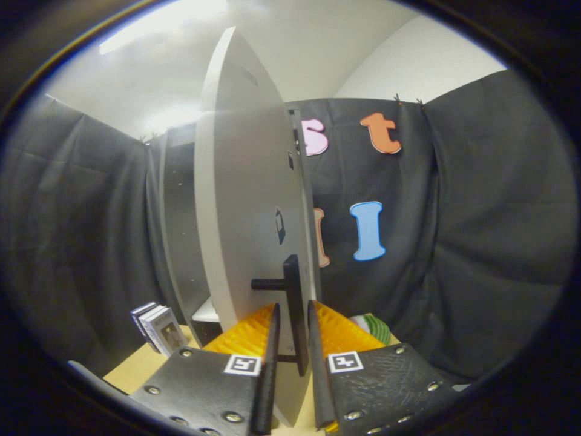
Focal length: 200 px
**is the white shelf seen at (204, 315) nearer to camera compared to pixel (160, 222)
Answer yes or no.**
Yes

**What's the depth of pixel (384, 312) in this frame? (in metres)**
0.860 m

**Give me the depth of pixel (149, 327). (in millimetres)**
481 mm

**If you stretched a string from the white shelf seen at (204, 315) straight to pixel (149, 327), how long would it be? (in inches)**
12.7 in

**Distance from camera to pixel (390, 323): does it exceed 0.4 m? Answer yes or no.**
Yes

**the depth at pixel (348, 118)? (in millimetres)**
864 mm

